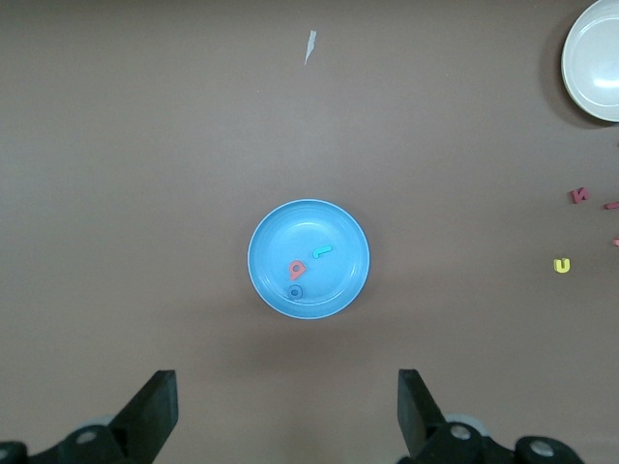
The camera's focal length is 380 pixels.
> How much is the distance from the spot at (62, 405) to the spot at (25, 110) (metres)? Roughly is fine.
0.50 m
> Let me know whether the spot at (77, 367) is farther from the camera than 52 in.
nope
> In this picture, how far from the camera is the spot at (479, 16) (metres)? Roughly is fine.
Maybe 0.60 m.
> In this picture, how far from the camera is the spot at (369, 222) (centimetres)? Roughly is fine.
The camera is 63 cm from the spot at (369, 222).
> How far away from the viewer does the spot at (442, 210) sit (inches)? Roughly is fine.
The camera is 25 in from the spot at (442, 210).
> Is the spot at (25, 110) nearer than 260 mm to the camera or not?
nope
